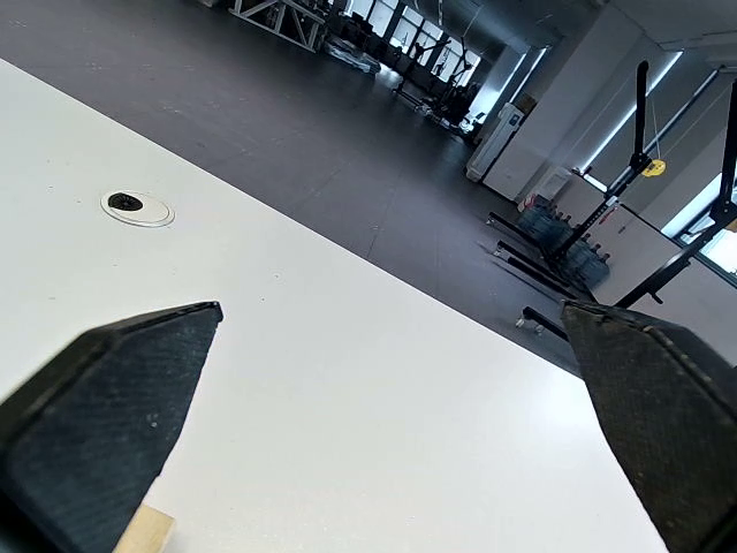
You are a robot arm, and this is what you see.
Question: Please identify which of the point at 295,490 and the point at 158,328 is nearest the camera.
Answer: the point at 158,328

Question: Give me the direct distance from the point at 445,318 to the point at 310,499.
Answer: 30.9 centimetres

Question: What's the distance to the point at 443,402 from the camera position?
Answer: 36.4 centimetres

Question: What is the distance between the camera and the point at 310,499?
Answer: 23.1 centimetres

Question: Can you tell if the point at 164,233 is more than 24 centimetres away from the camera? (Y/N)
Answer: Y

